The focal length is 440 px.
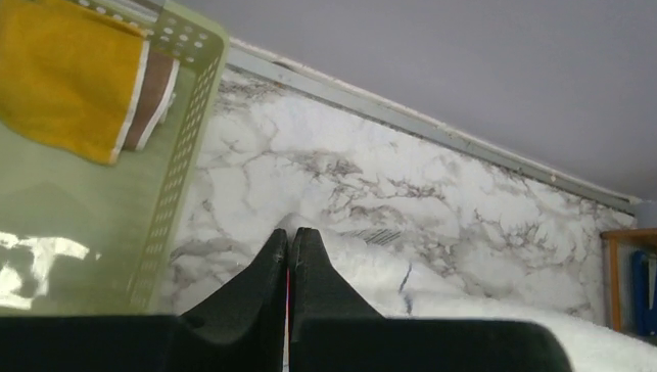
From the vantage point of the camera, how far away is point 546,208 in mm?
749

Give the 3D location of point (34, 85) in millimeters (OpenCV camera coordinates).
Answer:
(-237, -81, 345)

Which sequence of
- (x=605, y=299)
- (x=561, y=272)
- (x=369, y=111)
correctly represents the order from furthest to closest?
1. (x=605, y=299)
2. (x=561, y=272)
3. (x=369, y=111)

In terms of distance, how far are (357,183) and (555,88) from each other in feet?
0.837

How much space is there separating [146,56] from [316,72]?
0.220 m

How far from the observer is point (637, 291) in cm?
81.6

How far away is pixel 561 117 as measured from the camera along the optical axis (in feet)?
1.920

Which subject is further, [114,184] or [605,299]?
[605,299]

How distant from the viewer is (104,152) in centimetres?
39.6

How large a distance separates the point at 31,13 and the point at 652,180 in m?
0.912

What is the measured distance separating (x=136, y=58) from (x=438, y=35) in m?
0.290

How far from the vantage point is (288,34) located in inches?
18.97

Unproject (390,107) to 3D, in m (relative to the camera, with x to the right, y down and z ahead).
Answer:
(0.084, -0.107, 0.606)

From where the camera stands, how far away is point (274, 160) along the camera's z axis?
0.502m

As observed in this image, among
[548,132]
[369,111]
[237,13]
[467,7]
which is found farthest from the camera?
[548,132]

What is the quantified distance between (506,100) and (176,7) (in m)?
0.405

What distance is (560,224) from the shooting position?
2.500 ft

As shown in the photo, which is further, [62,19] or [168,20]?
[168,20]

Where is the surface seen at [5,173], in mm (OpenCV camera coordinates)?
(-275, -11, 365)

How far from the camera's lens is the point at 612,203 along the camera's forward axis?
33.81 inches

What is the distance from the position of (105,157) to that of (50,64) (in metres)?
0.090

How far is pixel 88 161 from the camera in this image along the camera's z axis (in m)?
0.398
